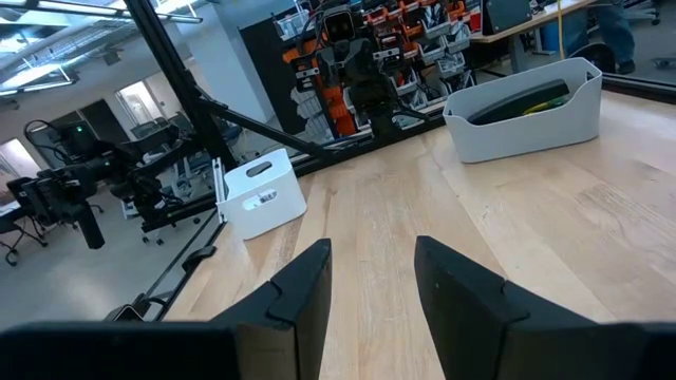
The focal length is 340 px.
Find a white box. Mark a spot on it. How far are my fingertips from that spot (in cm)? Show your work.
Where the fingertips would meet: pixel (372, 249), depth ≈ 10.9 cm
White box: pixel (264, 204), depth ≈ 55.4 cm
Ahead = object depth - fingertip depth = 55.4 - 10.9 = 44.5 cm
Right of the fingertips ≈ -13.2 cm
Down from the fingertips ≈ 0.2 cm
Distance = sqrt(ahead^2 + right^2 + down^2) = sqrt(44.5^2 + (-13.2)^2 + 0.2^2) = 46.4 cm
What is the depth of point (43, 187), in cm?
58.7
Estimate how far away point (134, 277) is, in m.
2.84
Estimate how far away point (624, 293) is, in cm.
24.4
